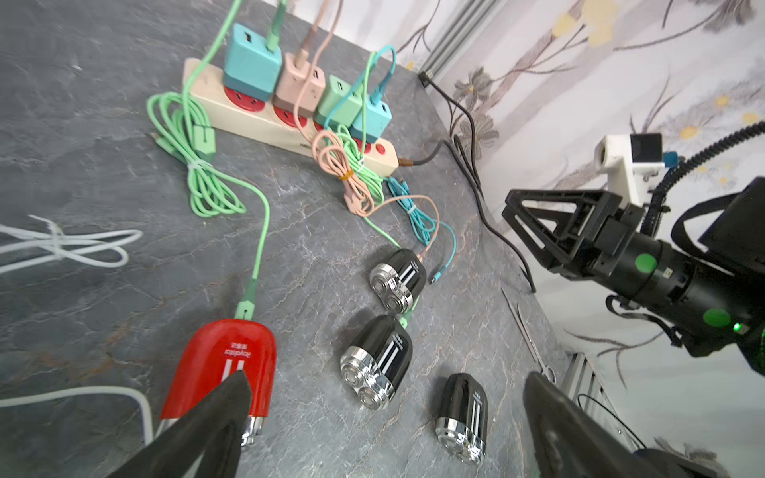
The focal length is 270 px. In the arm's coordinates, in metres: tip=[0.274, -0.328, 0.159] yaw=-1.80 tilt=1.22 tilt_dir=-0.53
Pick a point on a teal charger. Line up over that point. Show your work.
Teal charger: at (253, 63)
Spot straight below the gripper: (273, 414)
Gap right in the picture ~ -0.094 m
Gap up in the picture ~ 0.240 m
Picture right, in the arm's axes = (cos(yaw), sin(yaw)) = (cos(-1.80), sin(-1.80)) = (-0.227, -0.974)
Picture up, in the arm's axes = (-sin(yaw), cos(yaw)) = (0.974, -0.227)
Move = gap right * picture right + gap up * picture up = -0.094 * (-0.227, -0.974) + 0.240 * (0.974, -0.227) = (0.255, 0.037) m
Target = tip + move = (0.274, -0.328) + (0.255, 0.037) = (0.529, -0.291) m
Distance to move = sqrt(0.255**2 + 0.037**2) = 0.258 m
Lined up before moving (within 0.02 m)? 0.258 >= 0.02, so no
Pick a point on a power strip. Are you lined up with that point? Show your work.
Power strip: at (264, 123)
Spot straight below the gripper: (273, 414)
Gap right in the picture ~ -0.068 m
Gap up in the picture ~ 0.230 m
Picture right, in the arm's axes = (cos(yaw), sin(yaw)) = (cos(-1.80), sin(-1.80)) = (-0.227, -0.974)
Picture up, in the arm's axes = (-sin(yaw), cos(yaw)) = (0.974, -0.227)
Move = gap right * picture right + gap up * picture up = -0.068 * (-0.227, -0.974) + 0.230 * (0.974, -0.227) = (0.239, 0.014) m
Target = tip + move = (0.274, -0.328) + (0.239, 0.014) = (0.513, -0.314) m
Distance to move = sqrt(0.239**2 + 0.014**2) = 0.239 m
Lined up (within 0.02 m)? 0.239 >= 0.02, so no
